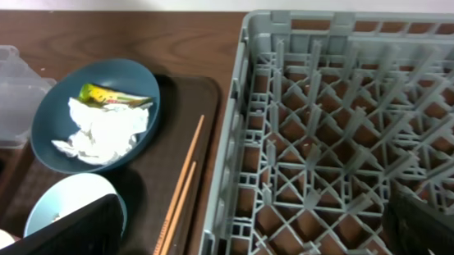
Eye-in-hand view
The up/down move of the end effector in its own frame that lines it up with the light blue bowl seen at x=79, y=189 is 17.4 centimetres down.
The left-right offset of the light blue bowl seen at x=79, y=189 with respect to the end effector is 24.0 centimetres left.
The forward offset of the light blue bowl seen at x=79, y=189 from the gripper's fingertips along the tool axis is 22.2 centimetres.
